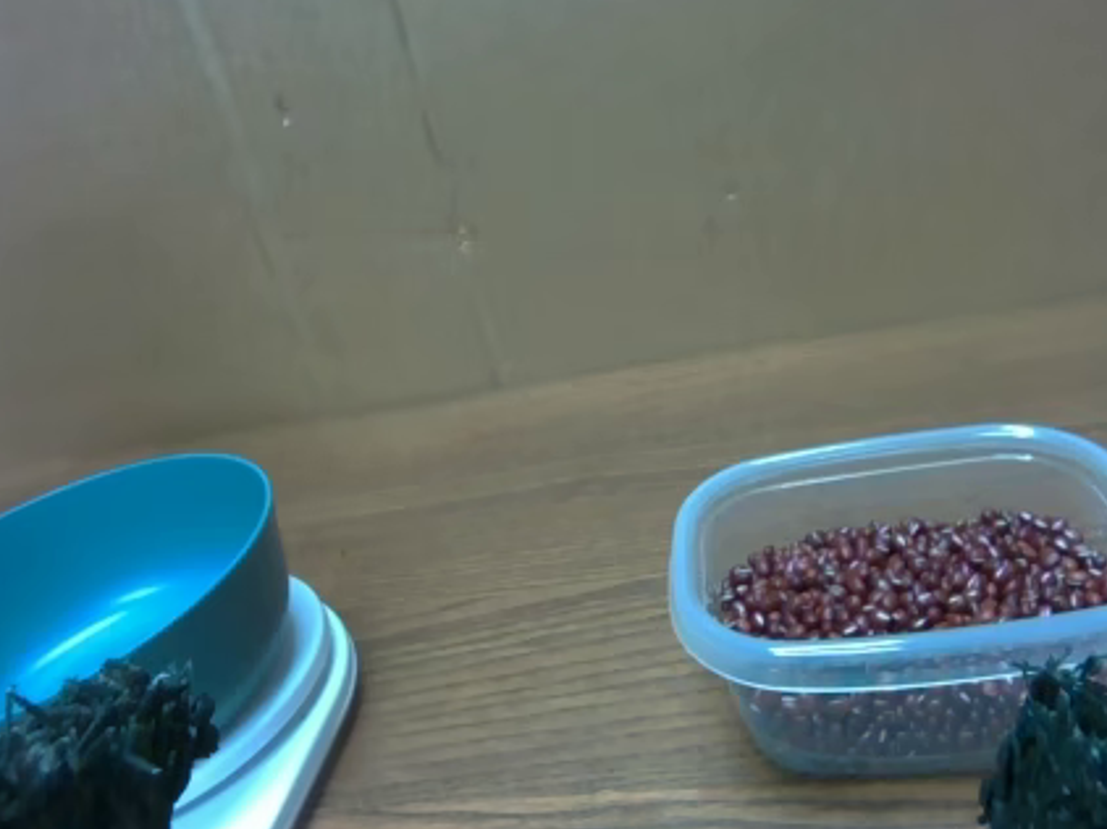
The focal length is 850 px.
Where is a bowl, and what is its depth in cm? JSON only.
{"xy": [890, 704], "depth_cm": 25.1}
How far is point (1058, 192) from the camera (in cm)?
56.0
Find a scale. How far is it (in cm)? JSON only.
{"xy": [242, 804], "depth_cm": 30.4}
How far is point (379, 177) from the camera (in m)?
0.592
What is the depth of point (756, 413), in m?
0.527
